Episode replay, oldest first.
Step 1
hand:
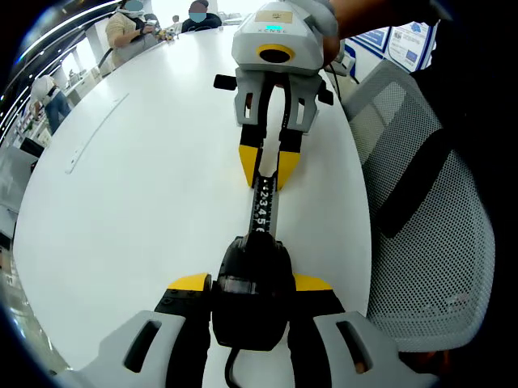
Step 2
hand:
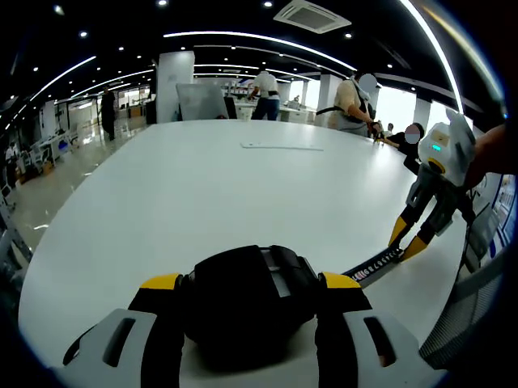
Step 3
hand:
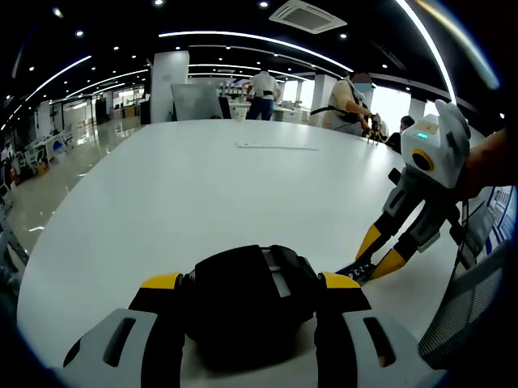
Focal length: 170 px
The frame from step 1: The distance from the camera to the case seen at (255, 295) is 76 millimetres.
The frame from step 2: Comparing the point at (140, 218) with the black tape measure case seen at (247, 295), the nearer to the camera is the black tape measure case seen at (247, 295).
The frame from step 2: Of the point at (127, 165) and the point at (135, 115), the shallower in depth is the point at (127, 165).
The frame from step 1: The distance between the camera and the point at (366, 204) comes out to 202 millimetres.
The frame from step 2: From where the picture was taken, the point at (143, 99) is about 3512 millimetres away.
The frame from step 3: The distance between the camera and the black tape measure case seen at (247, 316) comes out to 66 millimetres.
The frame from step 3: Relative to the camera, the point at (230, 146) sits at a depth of 514 millimetres.
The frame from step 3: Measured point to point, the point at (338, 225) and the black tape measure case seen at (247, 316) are 223 millimetres apart.
